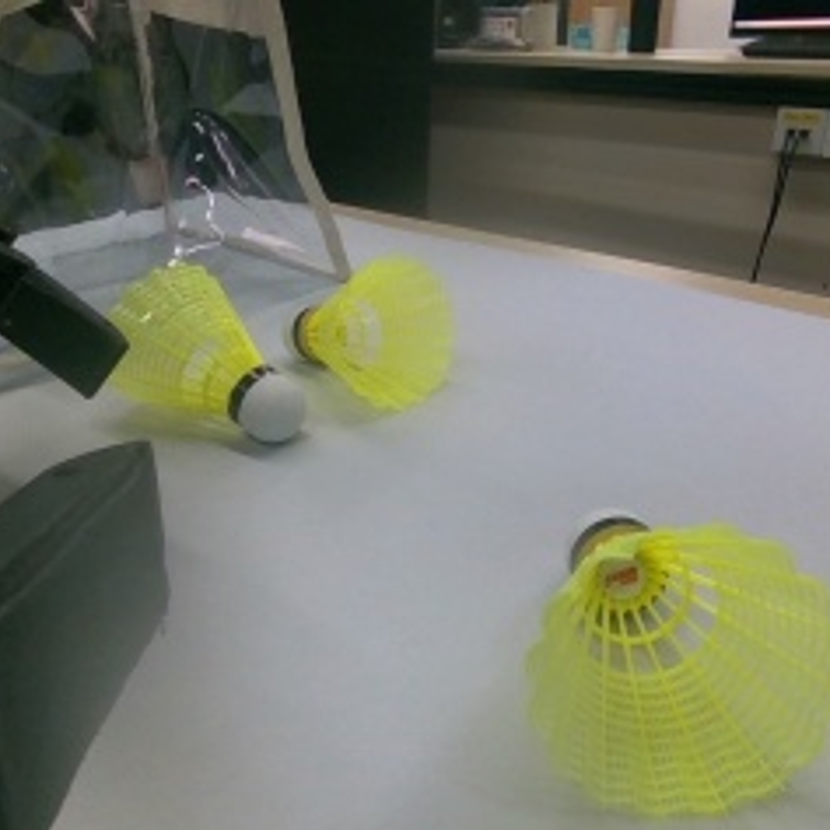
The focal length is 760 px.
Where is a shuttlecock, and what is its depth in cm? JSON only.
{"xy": [194, 369], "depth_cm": 29.6}
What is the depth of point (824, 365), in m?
0.359
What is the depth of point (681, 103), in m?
1.446
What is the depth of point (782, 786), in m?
0.166
